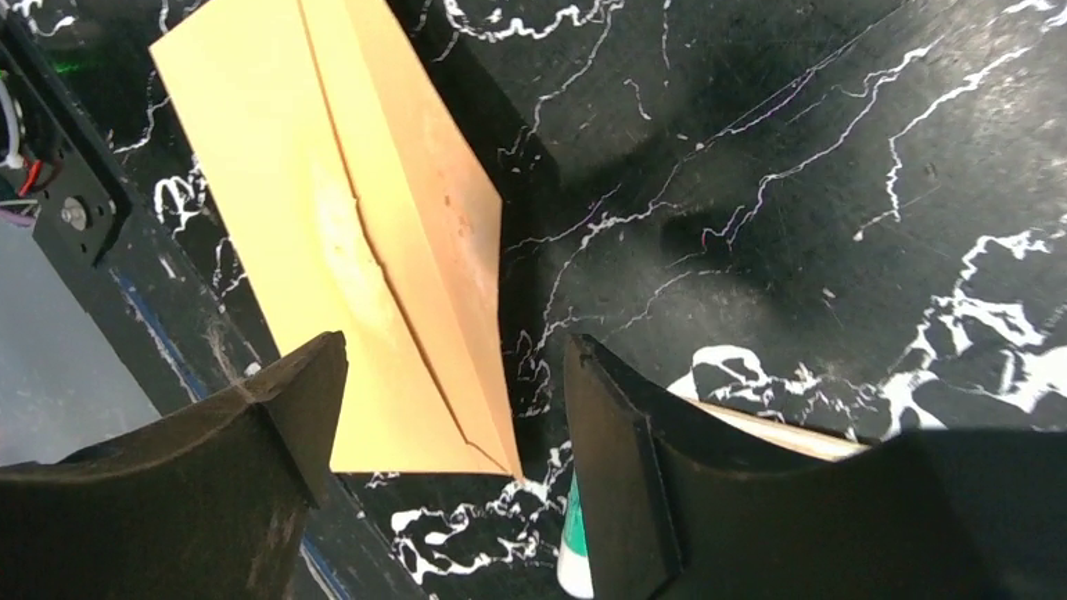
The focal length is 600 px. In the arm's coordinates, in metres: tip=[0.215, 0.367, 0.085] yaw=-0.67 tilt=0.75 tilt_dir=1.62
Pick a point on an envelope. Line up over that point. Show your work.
Envelope: pixel (348, 183)
Spot straight below the gripper: (561, 267)
Gap right in the picture ~ -0.089 m
Gap up in the picture ~ 0.021 m
Picture right, in the arm's axes = (cos(yaw), sin(yaw)) = (cos(-0.67), sin(-0.67)) = (0.784, -0.621)
Picture up, in the arm's axes = (-sin(yaw), cos(yaw)) = (0.621, 0.784)
Move = gap right * picture right + gap up * picture up = -0.089 * (0.784, -0.621) + 0.021 * (0.621, 0.784) = (-0.057, 0.072) m
Goal = tip + move = (0.215, 0.367) + (-0.057, 0.072) = (0.158, 0.439) m
Length of the move = sqrt((-0.057)**2 + 0.072**2) = 0.092 m
Lined up before moving (within 0.02 m)? 0.092 >= 0.02, so no
